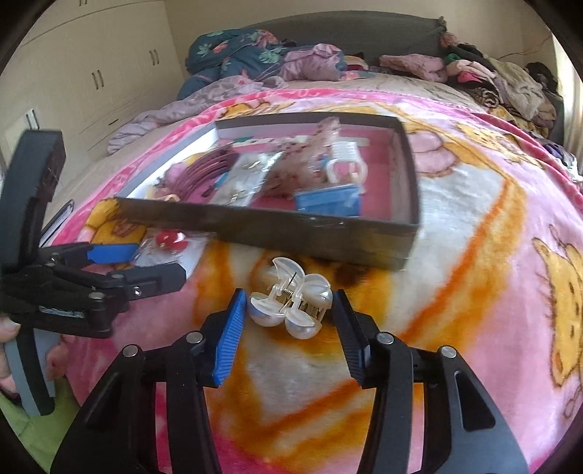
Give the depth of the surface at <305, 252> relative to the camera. Roughly 15.2 centimetres
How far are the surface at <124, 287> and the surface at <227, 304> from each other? Roughly 6.9 centimetres
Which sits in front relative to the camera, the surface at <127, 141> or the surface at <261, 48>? The surface at <127, 141>
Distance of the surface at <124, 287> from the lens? Roughly 8.9 centimetres
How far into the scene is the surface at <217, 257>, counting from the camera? Roughly 16.6 centimetres
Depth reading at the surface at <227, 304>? Roughly 13.9 centimetres
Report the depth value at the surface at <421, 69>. Roughly 93.3 centimetres
